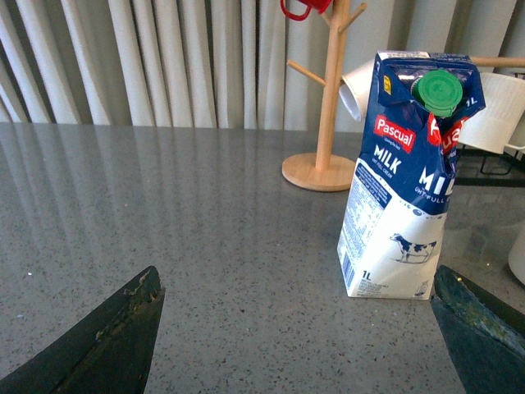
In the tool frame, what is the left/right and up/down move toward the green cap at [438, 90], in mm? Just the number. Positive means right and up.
+109, +25
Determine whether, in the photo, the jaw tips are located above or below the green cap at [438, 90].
below
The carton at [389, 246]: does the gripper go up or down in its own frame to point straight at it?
down
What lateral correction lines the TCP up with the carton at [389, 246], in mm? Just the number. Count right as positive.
+89
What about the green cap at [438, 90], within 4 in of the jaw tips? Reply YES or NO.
NO
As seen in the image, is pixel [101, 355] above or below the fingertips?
below
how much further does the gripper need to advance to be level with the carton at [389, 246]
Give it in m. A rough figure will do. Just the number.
0.12
